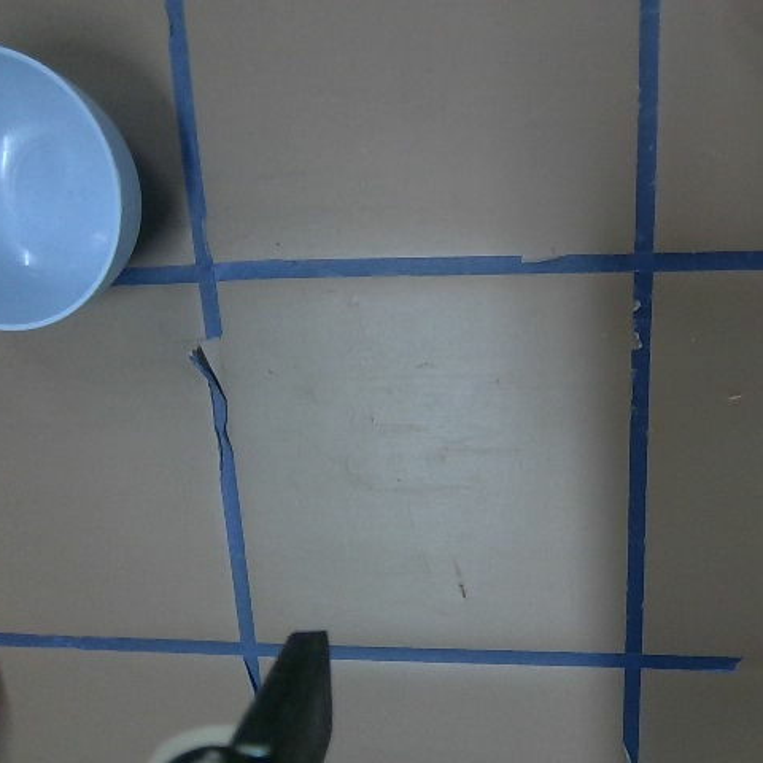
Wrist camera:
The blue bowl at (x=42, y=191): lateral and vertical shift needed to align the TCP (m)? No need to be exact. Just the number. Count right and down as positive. [-0.26, -0.13]
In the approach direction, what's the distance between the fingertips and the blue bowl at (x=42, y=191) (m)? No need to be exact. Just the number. 0.25
